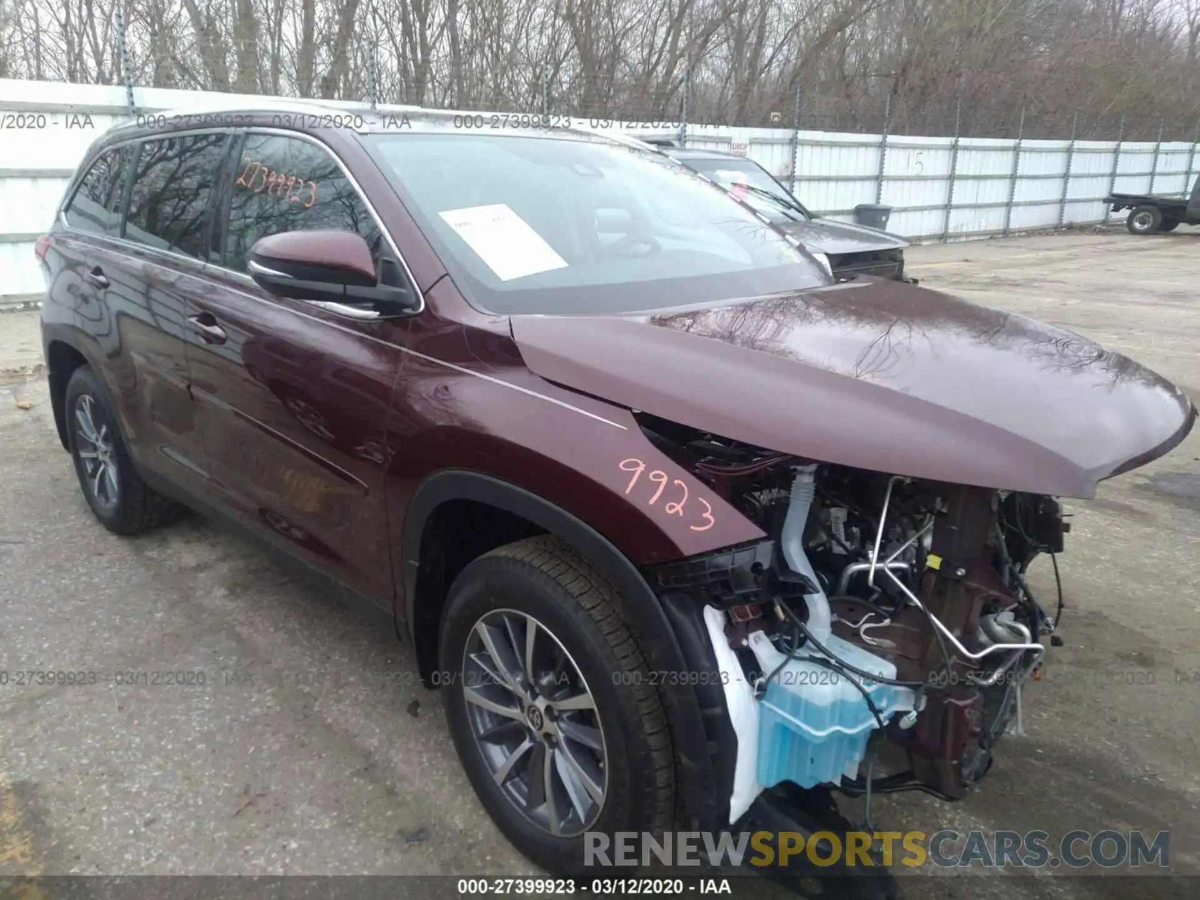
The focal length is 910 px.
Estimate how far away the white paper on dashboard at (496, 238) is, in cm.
254.9
